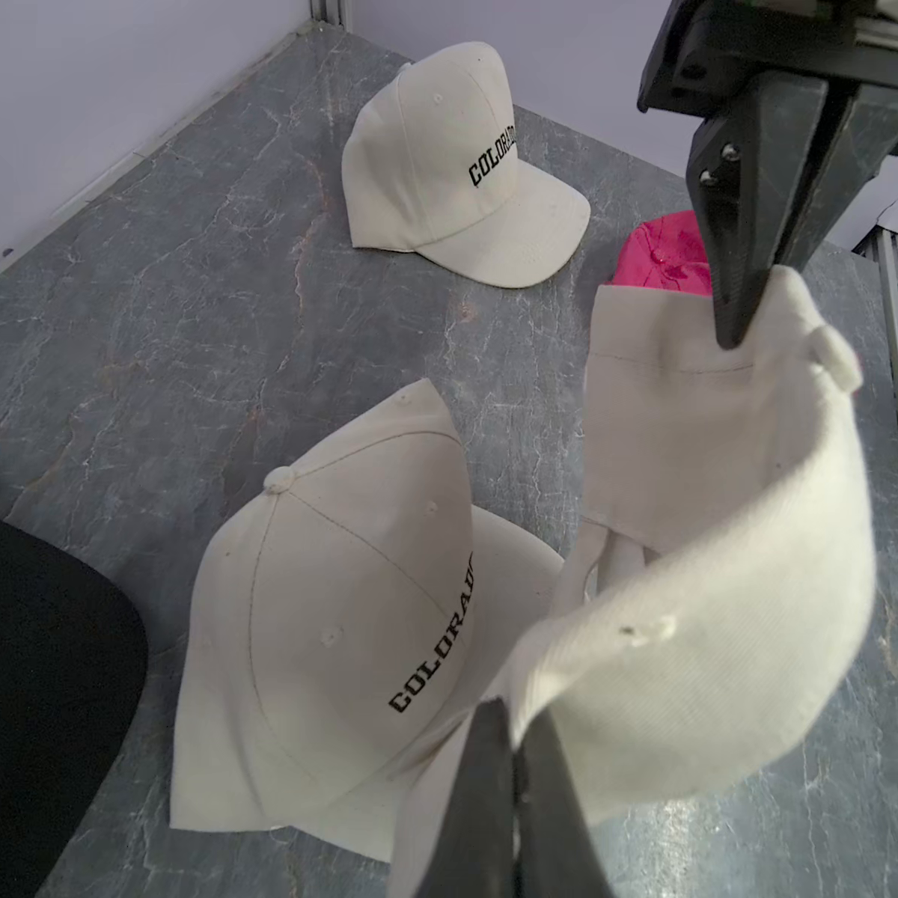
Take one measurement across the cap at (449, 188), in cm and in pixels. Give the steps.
Real size ~ 16.8 cm
Opposite edges: (355, 245), (517, 147)
Size in the image = sqrt((517 - 355)**2 + (245 - 147)**2) = 189 px
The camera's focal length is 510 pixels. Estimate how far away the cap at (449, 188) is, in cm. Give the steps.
Distance from the camera = focal length * real size / size in the image = 510 * 16.8 / 189 = 45.3 cm
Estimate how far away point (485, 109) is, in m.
0.421
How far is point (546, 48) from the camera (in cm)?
55.3
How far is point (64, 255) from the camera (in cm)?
36.9
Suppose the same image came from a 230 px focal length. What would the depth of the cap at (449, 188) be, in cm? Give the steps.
Distance from the camera = focal length * real size / size in the image = 230 * 16.8 / 189 = 20.4 cm
